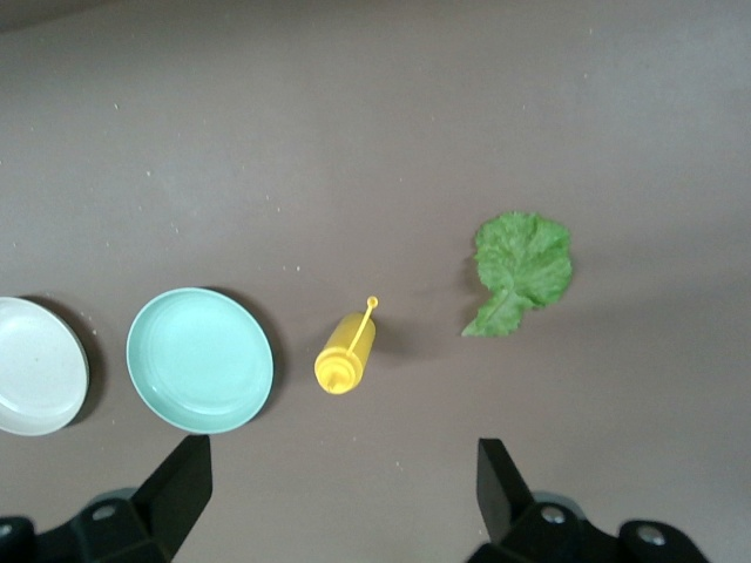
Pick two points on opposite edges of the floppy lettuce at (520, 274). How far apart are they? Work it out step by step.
Actual size ≈ 14.2 cm
Edges: (513, 331), (529, 213)
Apparent size = √((529 - 513)² + (331 - 213)²) = 119 px
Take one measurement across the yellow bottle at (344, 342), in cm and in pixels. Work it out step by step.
Actual size ≈ 4.5 cm
Edges: (330, 338), (370, 351)
Apparent size = √((370 - 330)² + (351 - 338)²) = 42 px
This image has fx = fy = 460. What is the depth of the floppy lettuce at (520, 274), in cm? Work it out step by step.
Distance from the camera = focal length × actual size / apparent size = 460 × 14.2 / 119 = 54.9 cm
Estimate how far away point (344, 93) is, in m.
0.529
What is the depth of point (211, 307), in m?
0.587
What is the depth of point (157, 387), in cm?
61.4
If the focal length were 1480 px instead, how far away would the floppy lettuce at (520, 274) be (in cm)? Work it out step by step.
Distance from the camera = focal length × actual size / apparent size = 1480 × 14.2 / 119 = 176.6 cm
